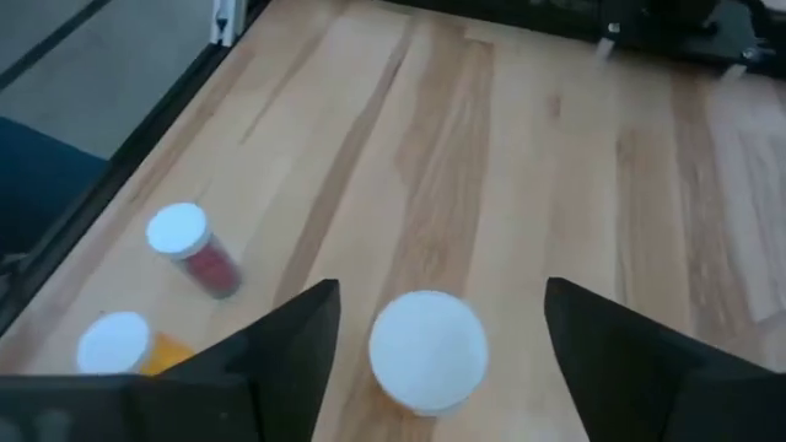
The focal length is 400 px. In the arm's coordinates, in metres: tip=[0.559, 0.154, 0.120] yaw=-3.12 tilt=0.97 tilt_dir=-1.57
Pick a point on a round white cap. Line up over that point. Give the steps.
Round white cap: pixel (178, 231)
Where the gripper would land: (420, 348)
Error right in the picture: about -0.106 m
Error up in the picture: about 0.050 m
Picture right, in the arm's axes = (cos(yaw), sin(yaw)) = (cos(-3.12), sin(-3.12)) = (-1.000, -0.022)
Picture up, in the arm's axes = (-sin(yaw), cos(yaw)) = (0.022, -1.000)
Move = error right * picture right + error up * picture up = -0.106 * (-1.000, -0.022) + 0.050 * (0.022, -1.000) = (0.107, -0.048) m
Target = tip + move = (0.559, 0.154) + (0.107, -0.048) = (0.666, 0.106) m
Length of the move = sqrt(0.107^2 + (-0.048)^2) = 0.117 m
Lined up before the move (within 0.02 m)? 0.117 >= 0.02, so no
